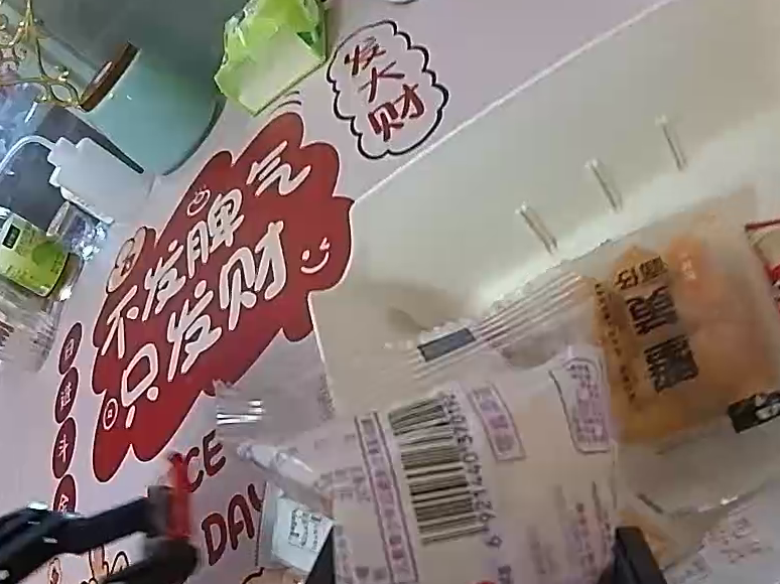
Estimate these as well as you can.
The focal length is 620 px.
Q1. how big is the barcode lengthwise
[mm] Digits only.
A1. 27

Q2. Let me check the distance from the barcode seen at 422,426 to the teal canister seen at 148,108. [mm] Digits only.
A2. 598

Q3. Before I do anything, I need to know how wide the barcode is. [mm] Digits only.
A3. 11

